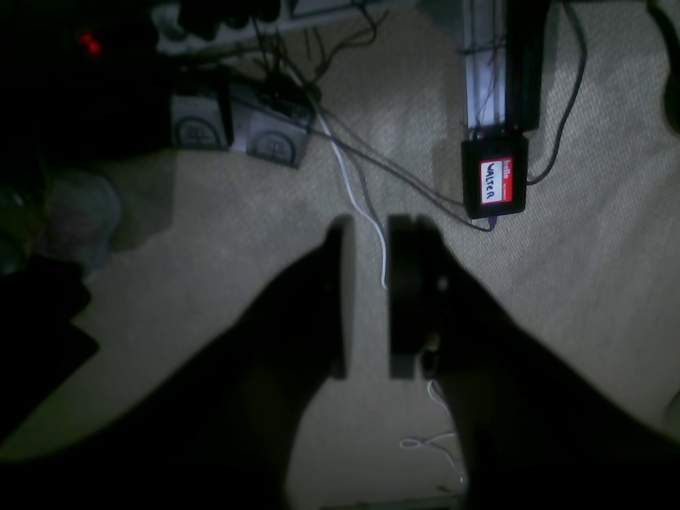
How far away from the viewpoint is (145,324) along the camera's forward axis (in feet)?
3.12

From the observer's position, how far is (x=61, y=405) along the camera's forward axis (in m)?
1.12

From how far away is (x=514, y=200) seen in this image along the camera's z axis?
0.64m

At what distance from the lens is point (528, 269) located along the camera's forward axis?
833 millimetres

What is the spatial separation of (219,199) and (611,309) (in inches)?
36.28

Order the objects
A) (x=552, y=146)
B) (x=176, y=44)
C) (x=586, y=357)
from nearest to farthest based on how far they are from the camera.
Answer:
1. (x=176, y=44)
2. (x=552, y=146)
3. (x=586, y=357)

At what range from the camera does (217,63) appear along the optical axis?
2.020 feet

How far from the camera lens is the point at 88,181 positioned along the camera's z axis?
0.70m

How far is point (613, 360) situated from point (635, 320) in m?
0.14

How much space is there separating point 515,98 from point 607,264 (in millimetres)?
488

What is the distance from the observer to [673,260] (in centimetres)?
78.4

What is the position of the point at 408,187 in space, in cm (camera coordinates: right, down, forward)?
(13.1, -12.8, 72.0)

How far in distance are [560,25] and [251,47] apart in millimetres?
497

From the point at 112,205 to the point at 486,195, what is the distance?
65.6 centimetres

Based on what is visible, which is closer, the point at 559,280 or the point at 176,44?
the point at 176,44

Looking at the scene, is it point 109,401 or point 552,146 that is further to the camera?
point 109,401

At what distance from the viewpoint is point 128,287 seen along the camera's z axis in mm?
894

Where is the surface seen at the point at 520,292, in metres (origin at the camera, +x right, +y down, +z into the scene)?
(0.427, 0.088, 0.867)

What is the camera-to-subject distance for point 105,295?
91.2cm

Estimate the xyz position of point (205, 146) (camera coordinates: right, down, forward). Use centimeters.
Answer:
(-21.8, -17.7, 65.9)

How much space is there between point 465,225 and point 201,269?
0.56 metres

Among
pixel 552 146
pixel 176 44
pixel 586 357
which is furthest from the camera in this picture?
pixel 586 357
